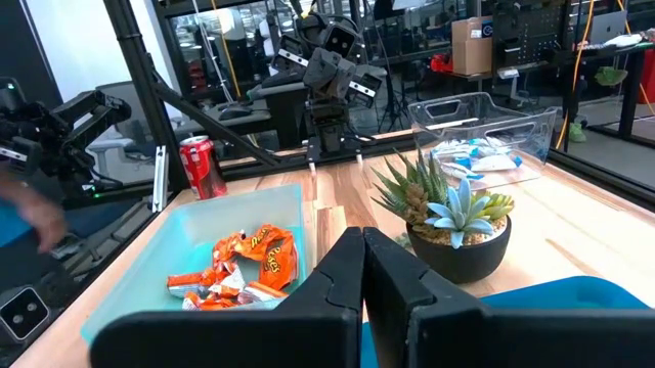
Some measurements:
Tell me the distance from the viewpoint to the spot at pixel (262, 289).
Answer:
roughly 13.3 inches
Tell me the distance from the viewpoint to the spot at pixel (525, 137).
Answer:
roughly 21.3 inches
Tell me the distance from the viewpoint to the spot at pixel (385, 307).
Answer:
roughly 3.0 inches
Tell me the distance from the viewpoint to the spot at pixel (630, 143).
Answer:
roughly 106.2 inches
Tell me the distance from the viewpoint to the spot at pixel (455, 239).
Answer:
roughly 11.0 inches
